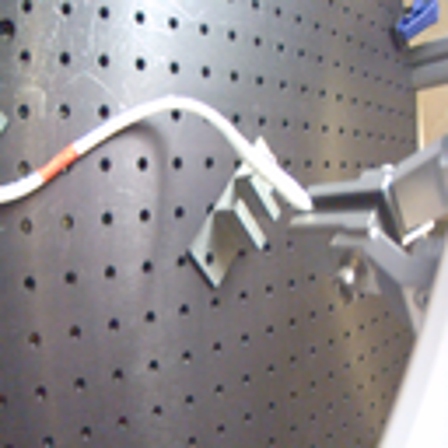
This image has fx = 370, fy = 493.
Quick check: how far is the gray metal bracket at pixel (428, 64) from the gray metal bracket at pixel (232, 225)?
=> Best guess: 343 mm.
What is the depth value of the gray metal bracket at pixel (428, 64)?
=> I'd say 412 mm.
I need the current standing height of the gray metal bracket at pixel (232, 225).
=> It's 29 mm tall.
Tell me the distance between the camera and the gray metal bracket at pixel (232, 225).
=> It's 247 mm away.
